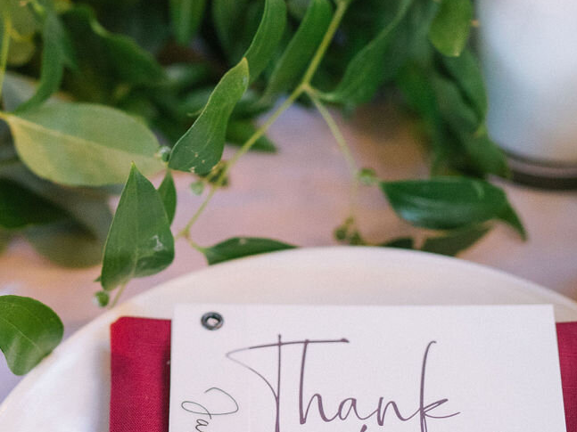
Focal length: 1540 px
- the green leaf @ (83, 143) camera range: 526 mm
